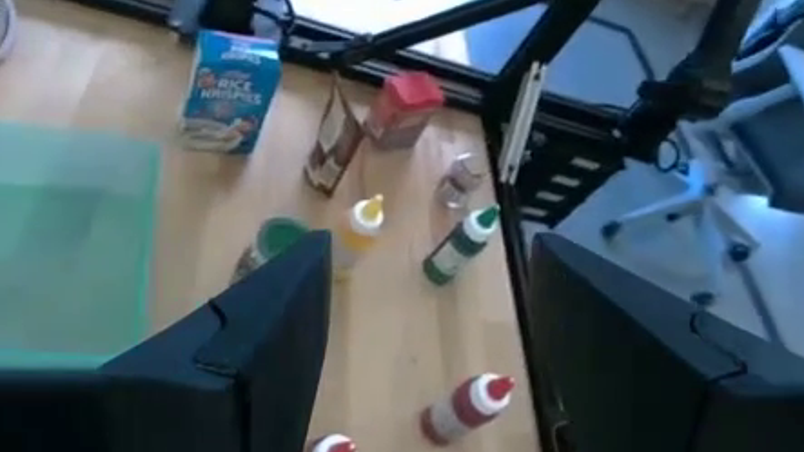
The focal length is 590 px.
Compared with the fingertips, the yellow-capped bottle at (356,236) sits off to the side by 2.8 cm to the left.
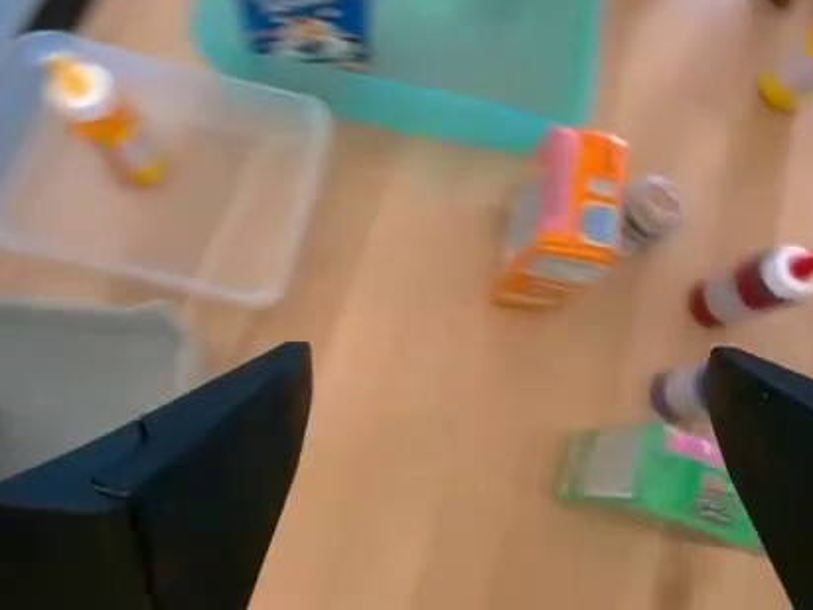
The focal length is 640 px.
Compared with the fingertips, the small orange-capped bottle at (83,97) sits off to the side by 19.9 cm to the left.
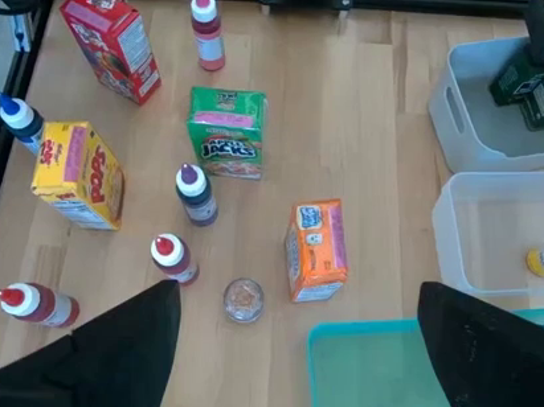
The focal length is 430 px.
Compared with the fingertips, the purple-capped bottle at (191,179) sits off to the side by 7.9 cm to the left.
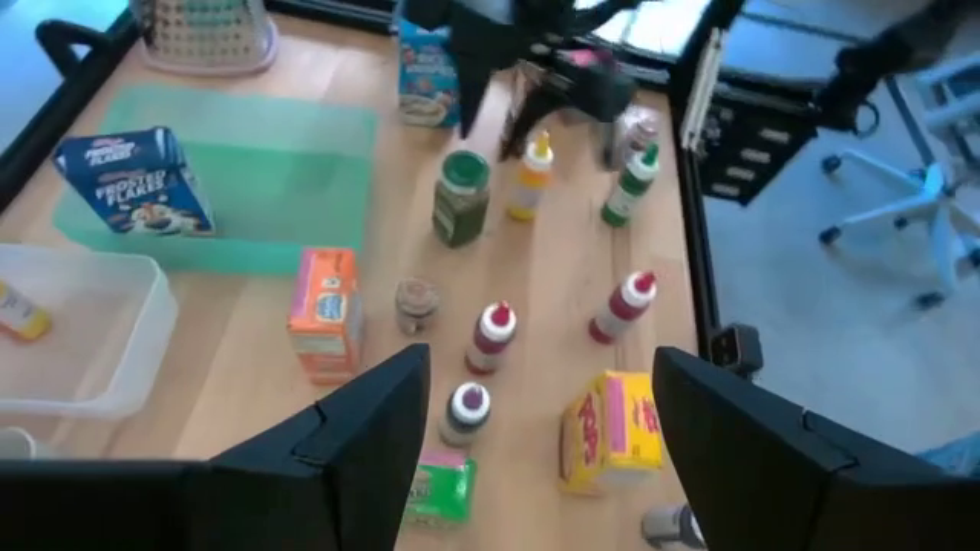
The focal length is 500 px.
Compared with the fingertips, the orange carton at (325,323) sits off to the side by 13.0 cm to the left.
